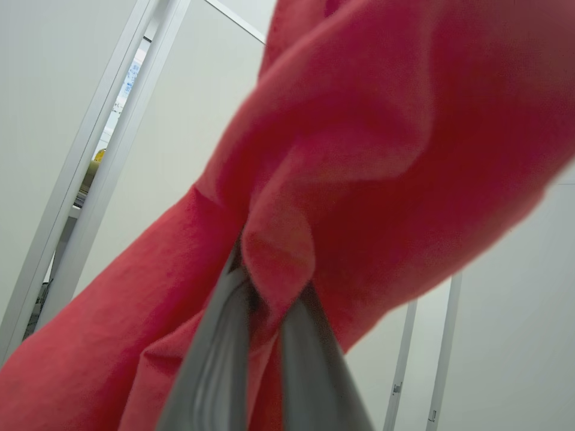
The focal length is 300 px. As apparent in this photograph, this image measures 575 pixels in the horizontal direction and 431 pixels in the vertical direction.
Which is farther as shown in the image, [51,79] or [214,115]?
[214,115]

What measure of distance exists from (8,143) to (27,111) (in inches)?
2.17

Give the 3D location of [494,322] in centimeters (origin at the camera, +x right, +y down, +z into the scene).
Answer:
(61.1, 31.7, 88.5)

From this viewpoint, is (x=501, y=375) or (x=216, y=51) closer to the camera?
(x=216, y=51)

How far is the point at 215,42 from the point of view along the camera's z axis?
1.883 ft

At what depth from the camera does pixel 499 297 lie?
2.923 ft

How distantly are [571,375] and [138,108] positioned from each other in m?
1.13

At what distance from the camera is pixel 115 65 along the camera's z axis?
0.46 m

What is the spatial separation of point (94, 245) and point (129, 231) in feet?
0.19

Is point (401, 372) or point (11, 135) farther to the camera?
point (401, 372)

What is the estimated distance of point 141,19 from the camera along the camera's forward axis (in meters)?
0.47

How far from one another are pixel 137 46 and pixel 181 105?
11.5 centimetres

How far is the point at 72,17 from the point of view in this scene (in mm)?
419

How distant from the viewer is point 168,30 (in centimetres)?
50.3

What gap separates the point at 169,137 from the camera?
52.4cm

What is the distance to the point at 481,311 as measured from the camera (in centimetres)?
93.1

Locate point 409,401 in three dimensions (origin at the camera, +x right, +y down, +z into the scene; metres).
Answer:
(0.416, 0.637, 1.011)
